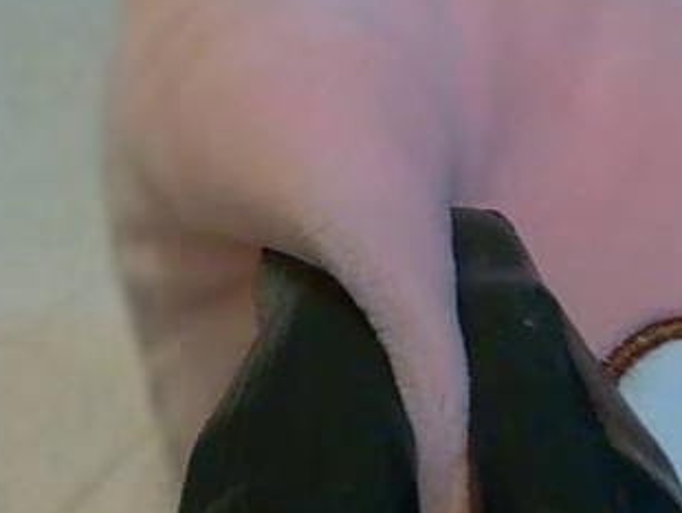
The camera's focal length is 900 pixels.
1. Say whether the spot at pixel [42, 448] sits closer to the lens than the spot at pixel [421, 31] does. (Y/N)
N
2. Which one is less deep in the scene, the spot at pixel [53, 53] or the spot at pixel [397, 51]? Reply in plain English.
Checking the spot at pixel [53, 53] against the spot at pixel [397, 51], the one with less depth is the spot at pixel [397, 51].
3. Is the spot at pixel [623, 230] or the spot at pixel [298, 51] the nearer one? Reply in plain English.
In the depth comparison of the spot at pixel [623, 230] and the spot at pixel [298, 51], the closer one is the spot at pixel [298, 51].
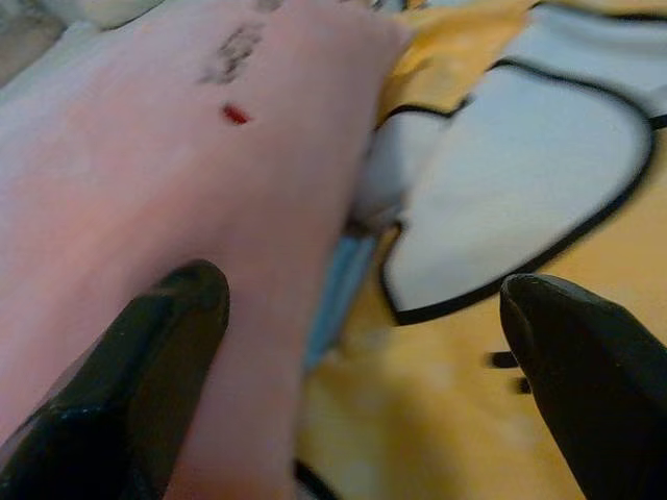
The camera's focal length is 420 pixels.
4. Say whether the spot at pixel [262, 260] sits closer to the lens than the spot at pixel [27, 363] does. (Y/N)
N
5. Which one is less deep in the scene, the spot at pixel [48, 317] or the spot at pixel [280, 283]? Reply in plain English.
Checking the spot at pixel [48, 317] against the spot at pixel [280, 283], the one with less depth is the spot at pixel [48, 317].
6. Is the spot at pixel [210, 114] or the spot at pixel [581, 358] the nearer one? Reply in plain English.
In the depth comparison of the spot at pixel [210, 114] and the spot at pixel [581, 358], the closer one is the spot at pixel [581, 358].
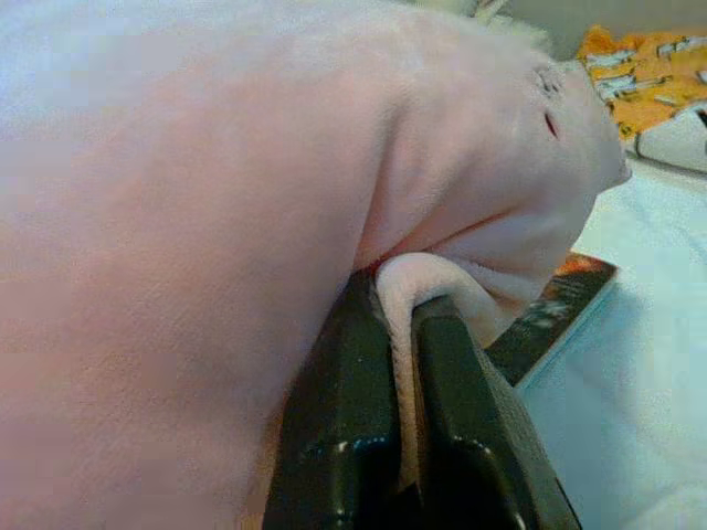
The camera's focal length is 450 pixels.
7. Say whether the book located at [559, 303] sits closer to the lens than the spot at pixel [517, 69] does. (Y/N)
N
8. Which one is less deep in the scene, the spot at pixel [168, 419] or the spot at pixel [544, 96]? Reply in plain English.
Checking the spot at pixel [168, 419] against the spot at pixel [544, 96], the one with less depth is the spot at pixel [168, 419].
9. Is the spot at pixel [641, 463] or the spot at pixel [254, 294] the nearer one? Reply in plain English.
In the depth comparison of the spot at pixel [641, 463] and the spot at pixel [254, 294], the closer one is the spot at pixel [254, 294].
